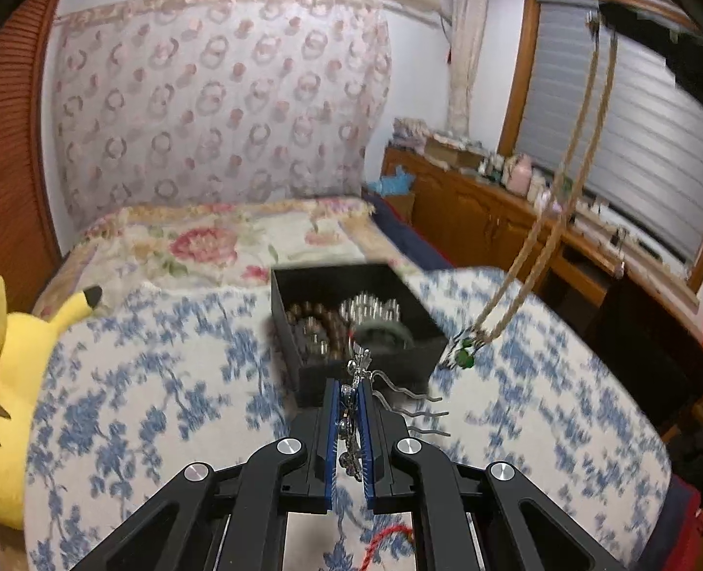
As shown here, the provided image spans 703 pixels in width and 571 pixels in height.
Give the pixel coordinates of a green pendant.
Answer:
[464,356]

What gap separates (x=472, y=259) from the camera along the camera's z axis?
158.8 centimetres

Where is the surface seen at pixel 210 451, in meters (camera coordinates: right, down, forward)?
(-0.104, 0.119, 0.178)

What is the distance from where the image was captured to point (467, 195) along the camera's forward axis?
1.565 metres

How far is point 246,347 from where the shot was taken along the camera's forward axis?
27.0 centimetres

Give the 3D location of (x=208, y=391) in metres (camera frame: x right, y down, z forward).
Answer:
(-0.121, 0.087, 0.221)

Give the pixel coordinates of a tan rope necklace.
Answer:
(555, 238)

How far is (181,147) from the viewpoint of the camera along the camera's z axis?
1545 millimetres

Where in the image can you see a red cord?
(378, 567)

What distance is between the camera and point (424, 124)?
2.126 metres

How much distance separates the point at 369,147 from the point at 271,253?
5.042 ft

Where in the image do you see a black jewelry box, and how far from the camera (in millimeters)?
(420, 325), 276 millimeters

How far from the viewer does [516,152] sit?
5.474 ft

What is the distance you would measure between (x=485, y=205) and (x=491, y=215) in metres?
0.069

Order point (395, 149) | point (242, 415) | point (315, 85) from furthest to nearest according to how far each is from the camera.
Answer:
point (395, 149), point (315, 85), point (242, 415)

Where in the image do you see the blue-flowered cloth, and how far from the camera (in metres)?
(153, 380), 0.215 metres

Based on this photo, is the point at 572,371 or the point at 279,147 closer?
the point at 572,371

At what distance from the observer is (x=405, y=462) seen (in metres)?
0.069

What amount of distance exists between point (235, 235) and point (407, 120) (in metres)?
1.739

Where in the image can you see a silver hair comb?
[357, 371]

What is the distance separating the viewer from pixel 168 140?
1478mm

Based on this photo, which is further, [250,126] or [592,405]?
[250,126]

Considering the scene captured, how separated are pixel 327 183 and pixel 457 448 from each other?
2.133 m
